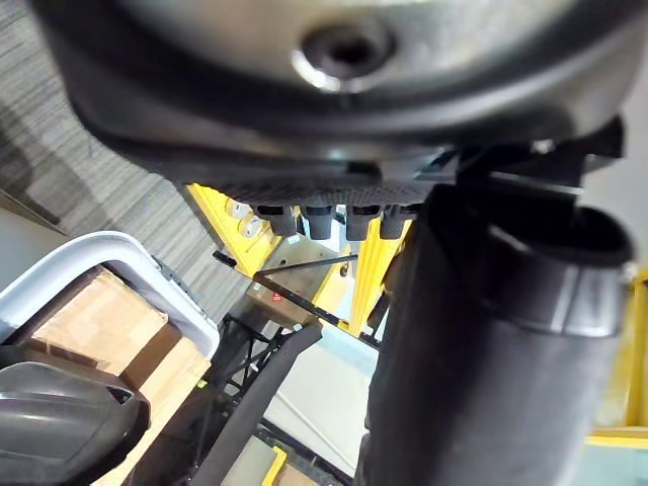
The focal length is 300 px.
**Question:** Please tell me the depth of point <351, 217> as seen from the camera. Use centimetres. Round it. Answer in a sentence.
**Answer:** The distance between the camera and point <351, 217> comes out to 14 centimetres.

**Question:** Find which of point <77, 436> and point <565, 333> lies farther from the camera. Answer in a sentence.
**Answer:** Of point <77, 436> and point <565, 333>, the more distant from the viewpoint is point <77, 436>.

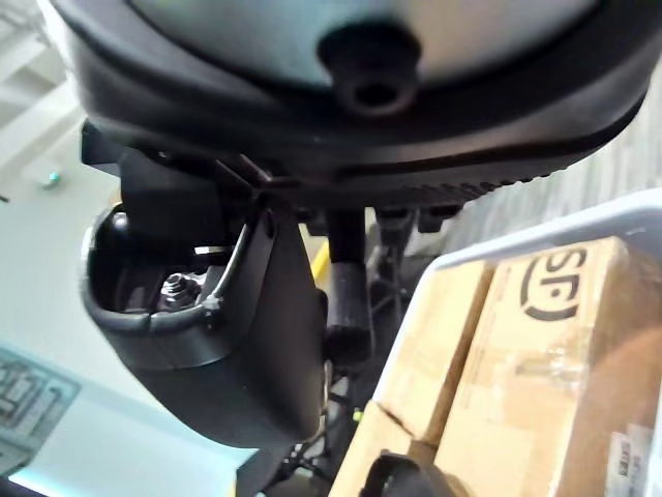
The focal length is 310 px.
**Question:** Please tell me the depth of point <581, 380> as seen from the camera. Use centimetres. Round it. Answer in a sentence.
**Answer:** The distance between the camera and point <581, 380> comes out to 20 centimetres.

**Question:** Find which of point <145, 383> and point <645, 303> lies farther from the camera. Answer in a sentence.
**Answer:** Of point <145, 383> and point <645, 303>, the more distant from the viewpoint is point <645, 303>.

